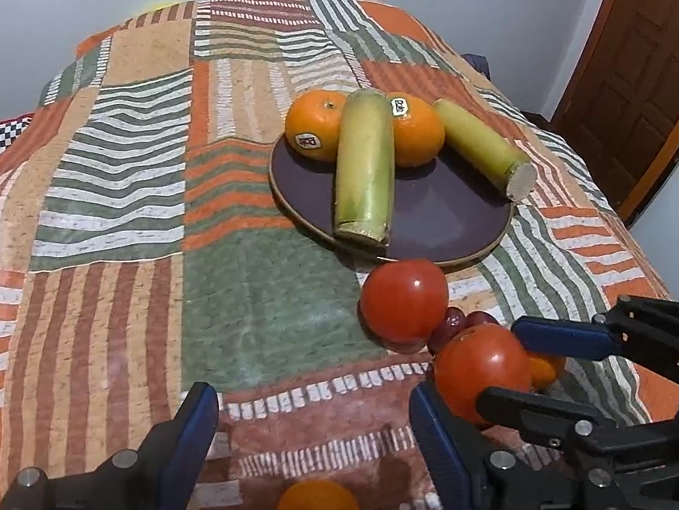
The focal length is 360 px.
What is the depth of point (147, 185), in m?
0.258
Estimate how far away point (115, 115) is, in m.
0.302
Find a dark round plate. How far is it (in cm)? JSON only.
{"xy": [451, 216], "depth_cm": 25.1}
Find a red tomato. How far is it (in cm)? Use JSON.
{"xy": [406, 295], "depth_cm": 16.9}
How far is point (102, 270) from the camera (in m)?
0.205
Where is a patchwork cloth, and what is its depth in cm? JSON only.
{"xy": [122, 259], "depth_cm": 21.7}
